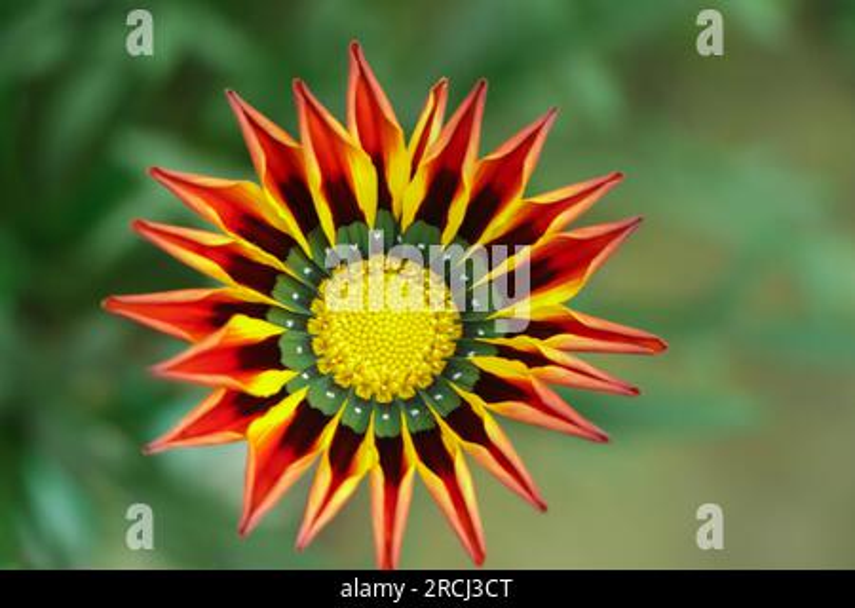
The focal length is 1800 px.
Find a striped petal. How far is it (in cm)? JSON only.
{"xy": [377, 130], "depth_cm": 23.5}
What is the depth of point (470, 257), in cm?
25.2
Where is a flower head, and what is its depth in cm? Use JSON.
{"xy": [382, 306], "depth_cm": 25.7}
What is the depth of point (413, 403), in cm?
25.7
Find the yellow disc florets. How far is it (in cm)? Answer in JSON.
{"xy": [384, 327], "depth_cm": 25.7}
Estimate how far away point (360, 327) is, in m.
0.259
